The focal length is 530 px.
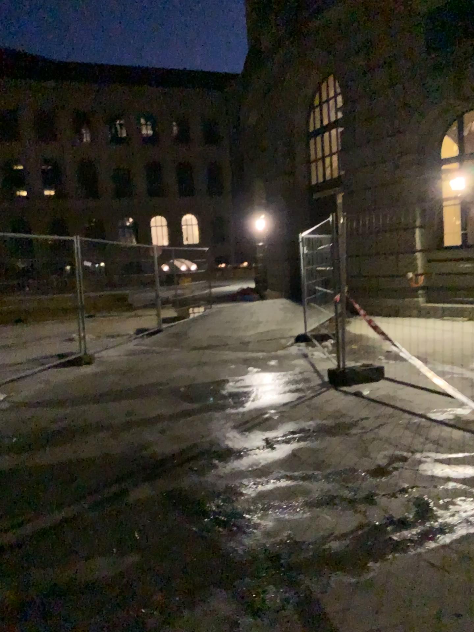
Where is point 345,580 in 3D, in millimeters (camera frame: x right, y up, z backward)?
(487, -1203, -2334)

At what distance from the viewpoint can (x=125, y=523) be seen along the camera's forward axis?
2926 millimetres

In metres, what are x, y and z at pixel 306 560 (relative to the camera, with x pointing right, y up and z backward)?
(0.33, -1.19, -2.50)

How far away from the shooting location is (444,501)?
3.03m

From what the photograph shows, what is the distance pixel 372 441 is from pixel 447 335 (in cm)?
141

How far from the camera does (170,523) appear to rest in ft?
9.54

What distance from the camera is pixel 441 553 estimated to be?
8.23 feet

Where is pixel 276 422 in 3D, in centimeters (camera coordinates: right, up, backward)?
(35, -99, -460)

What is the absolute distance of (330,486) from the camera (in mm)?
3285

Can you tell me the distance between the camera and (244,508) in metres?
3.05

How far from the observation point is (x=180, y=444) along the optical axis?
4176 millimetres

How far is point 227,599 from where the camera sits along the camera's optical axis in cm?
224

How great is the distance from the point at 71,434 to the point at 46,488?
106cm

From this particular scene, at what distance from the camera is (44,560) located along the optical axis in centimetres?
257

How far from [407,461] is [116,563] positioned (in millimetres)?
2062
